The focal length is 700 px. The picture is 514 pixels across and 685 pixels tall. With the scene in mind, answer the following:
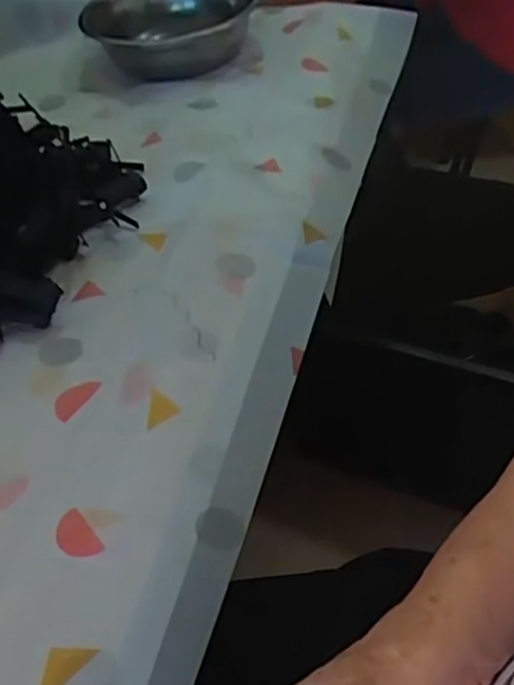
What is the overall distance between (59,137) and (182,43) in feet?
0.598

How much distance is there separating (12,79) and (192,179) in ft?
1.024

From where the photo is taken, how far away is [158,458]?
17.11 inches

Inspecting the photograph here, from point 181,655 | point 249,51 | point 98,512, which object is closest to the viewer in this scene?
point 181,655

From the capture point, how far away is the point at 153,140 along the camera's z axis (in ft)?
2.386

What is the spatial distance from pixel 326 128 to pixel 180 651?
540 millimetres

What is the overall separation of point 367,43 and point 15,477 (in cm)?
67.8

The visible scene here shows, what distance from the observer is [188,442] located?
438 mm

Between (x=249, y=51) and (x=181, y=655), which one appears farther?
(x=249, y=51)

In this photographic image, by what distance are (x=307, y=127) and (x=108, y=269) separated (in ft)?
0.848

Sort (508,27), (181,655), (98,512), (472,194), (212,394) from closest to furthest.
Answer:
(181,655) < (98,512) < (212,394) < (508,27) < (472,194)

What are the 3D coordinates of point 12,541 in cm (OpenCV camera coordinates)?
(-14.3, 11.7, 40.5)

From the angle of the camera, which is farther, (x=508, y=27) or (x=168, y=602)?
(x=508, y=27)

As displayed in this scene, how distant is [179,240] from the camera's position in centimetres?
60.1

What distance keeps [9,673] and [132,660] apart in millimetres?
63

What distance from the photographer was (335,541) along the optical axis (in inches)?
39.82

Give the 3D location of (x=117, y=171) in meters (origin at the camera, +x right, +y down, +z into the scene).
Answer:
(-0.129, -0.156, 0.681)

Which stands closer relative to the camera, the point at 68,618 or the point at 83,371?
the point at 68,618

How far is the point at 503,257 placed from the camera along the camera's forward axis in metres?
1.185

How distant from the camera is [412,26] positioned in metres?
0.848

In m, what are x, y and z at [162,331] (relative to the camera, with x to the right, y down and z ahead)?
(-0.067, -0.007, 0.508)

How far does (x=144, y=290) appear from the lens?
56.0 cm

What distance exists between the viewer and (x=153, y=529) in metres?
0.397
